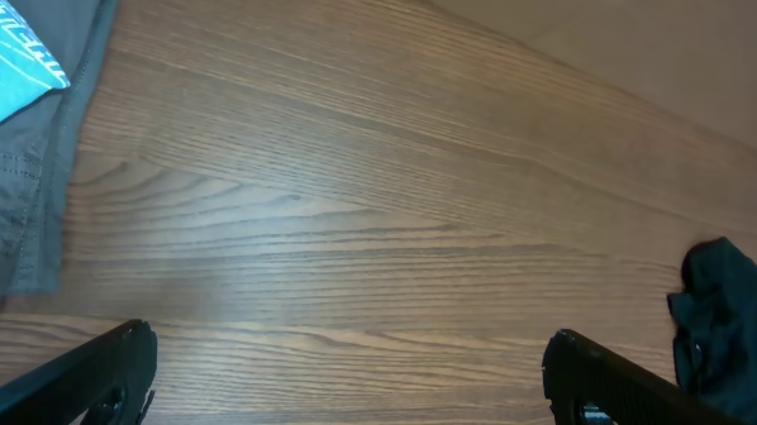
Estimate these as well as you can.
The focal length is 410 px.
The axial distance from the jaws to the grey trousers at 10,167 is 14.6 cm.
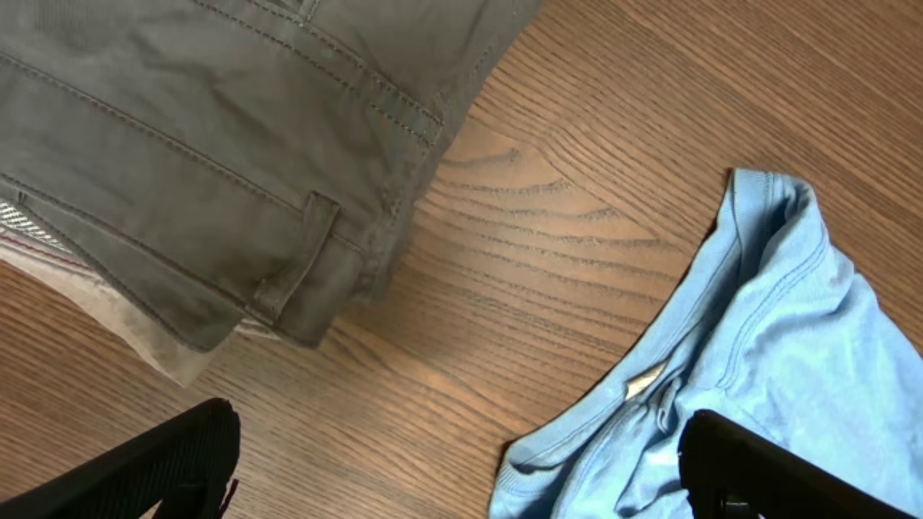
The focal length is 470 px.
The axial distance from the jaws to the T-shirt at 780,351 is 13.8 cm.
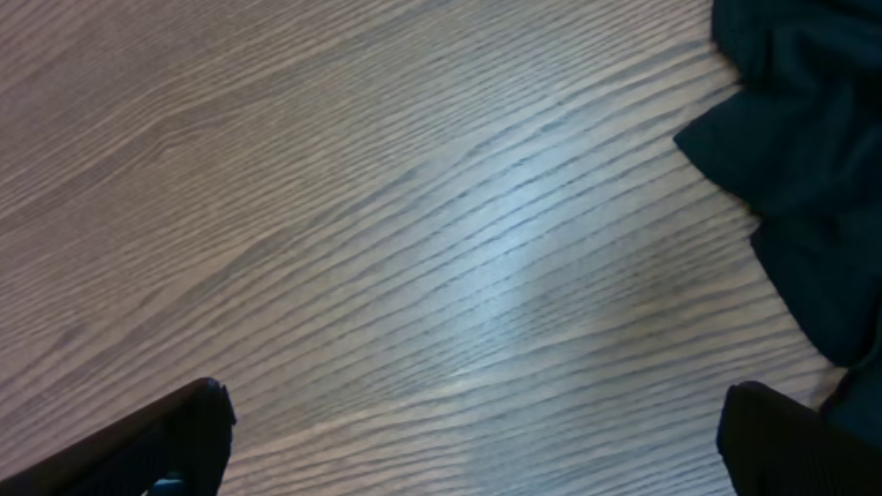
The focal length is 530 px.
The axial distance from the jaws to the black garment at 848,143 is 16.5 cm.
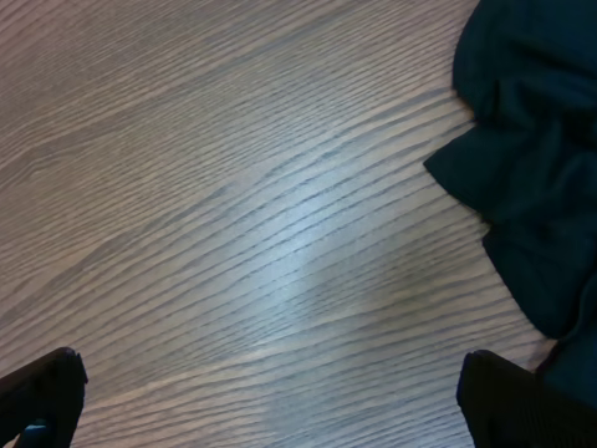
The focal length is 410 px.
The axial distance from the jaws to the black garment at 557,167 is 16.6 cm.
